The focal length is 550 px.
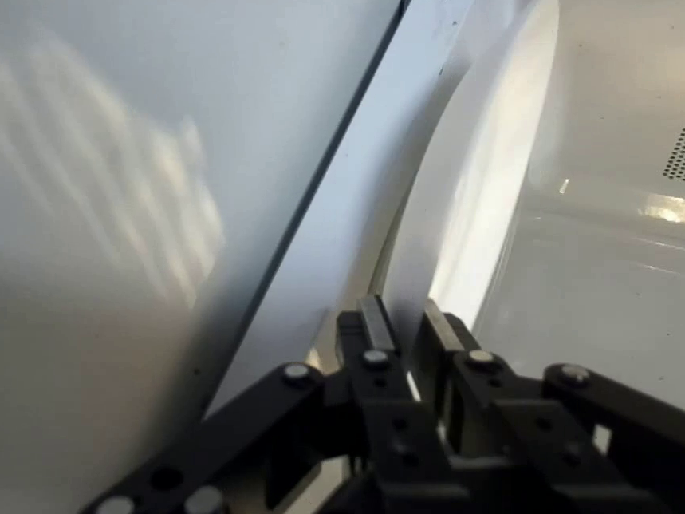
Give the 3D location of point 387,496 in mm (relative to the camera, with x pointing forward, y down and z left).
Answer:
(78, 34, -6)

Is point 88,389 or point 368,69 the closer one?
point 88,389

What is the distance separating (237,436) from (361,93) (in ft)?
0.672

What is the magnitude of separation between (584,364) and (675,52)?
0.227 m

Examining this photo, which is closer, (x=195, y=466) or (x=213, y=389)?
(x=195, y=466)

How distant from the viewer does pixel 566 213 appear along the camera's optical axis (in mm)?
461

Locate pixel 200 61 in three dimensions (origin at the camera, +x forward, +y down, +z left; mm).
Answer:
(164, -60, 44)

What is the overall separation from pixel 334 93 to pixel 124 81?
4.68 inches

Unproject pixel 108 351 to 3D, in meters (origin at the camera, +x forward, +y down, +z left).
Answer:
(0.162, 0.029, 0.072)

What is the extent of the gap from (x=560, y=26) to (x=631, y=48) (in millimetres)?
40

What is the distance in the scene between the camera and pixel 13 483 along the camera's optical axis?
0.142 m

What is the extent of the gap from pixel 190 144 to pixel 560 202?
0.362m

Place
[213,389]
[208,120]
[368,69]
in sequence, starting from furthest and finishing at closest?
1. [368,69]
2. [213,389]
3. [208,120]

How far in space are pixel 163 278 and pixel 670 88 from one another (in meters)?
0.309

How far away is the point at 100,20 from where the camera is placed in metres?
0.130

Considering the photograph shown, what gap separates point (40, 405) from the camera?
14.4cm

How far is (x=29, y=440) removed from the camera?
5.65 inches

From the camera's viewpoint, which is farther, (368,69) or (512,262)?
(512,262)

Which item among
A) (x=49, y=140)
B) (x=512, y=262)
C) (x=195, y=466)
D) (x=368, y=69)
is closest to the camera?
(x=195, y=466)

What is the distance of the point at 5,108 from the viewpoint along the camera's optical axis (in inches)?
4.50

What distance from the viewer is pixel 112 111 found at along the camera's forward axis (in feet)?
0.459

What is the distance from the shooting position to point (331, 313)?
0.201m

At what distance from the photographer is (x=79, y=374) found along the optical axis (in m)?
0.154
